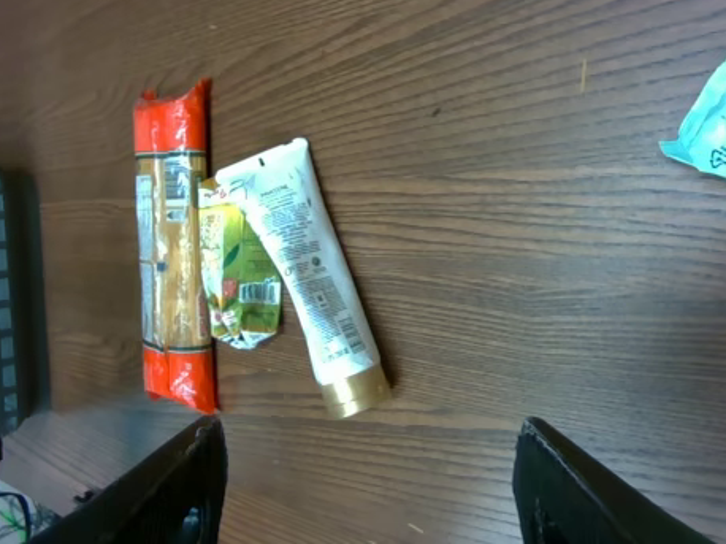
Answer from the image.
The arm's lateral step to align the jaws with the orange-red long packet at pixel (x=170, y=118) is 180 mm to the left.
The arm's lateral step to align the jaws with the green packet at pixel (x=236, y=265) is 107 mm to the left.
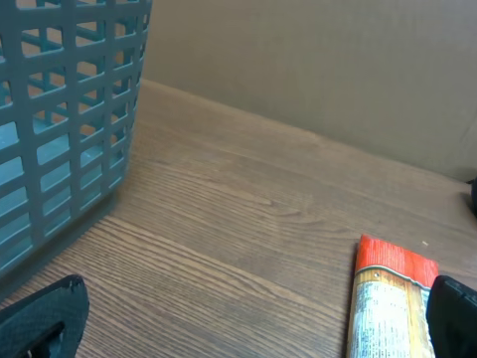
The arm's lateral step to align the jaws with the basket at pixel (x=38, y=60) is 115 mm to the left.
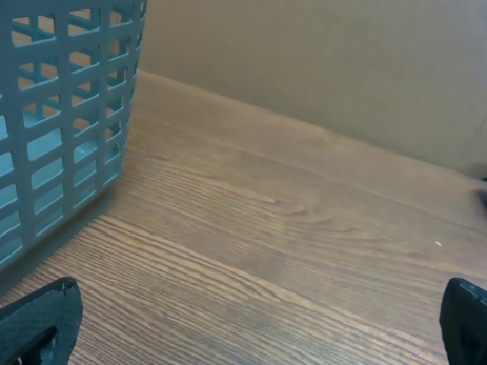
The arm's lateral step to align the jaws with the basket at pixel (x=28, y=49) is 115 mm to the left.
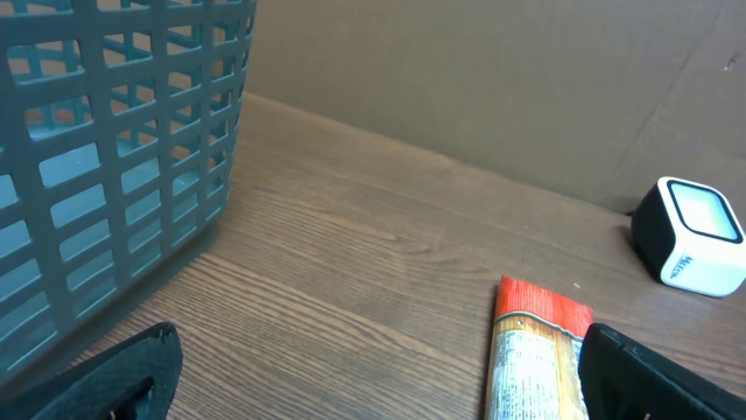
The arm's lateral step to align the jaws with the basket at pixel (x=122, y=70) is 115 mm to the left.
